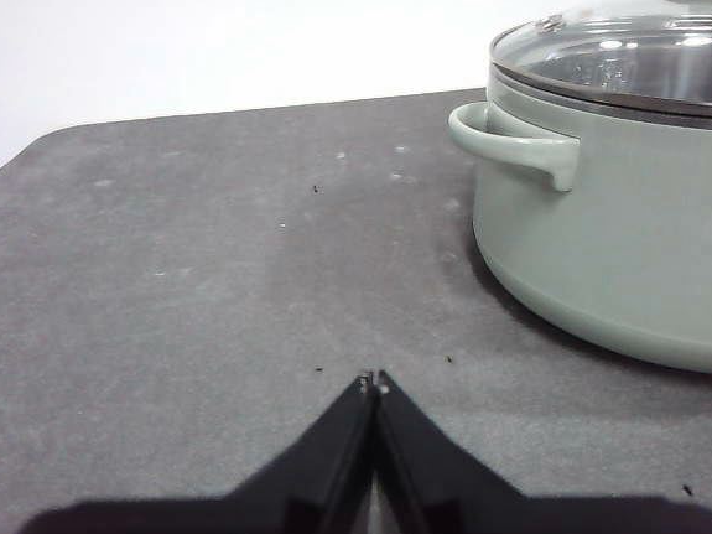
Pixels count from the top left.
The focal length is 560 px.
The picture puts pixel 375,470 at a depth of 0.12 meters.
Between pixel 305,482 and pixel 247,82, the lens is nearest to pixel 305,482.
The distance from the camera to pixel 436,65 is 0.76 meters.
The distance separating pixel 62,10 and pixel 20,461 is roughly 0.59 meters.
